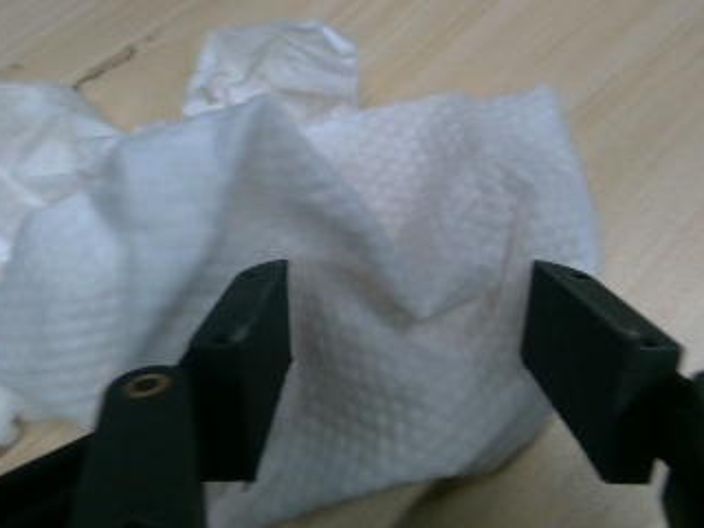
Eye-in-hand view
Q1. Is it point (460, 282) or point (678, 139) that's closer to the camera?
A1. point (460, 282)

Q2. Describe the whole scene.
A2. Crumpled white paper towels with a dimpled texture lie on a light wood-grain surface. Two black gripper fingers reach in from the lower left and lower right. The image is somewhat blurry.

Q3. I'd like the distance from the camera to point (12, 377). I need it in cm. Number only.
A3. 11.3

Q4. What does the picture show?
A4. A black gripper is positioned over crumpled white paper towels on a light wooden surface.

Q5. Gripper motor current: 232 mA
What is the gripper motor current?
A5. The gripper motor current is 232 mA.

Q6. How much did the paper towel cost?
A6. Can't tell from the photo.

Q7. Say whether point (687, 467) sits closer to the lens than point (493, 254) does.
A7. Yes

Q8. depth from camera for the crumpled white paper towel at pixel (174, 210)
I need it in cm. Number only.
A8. 9.9

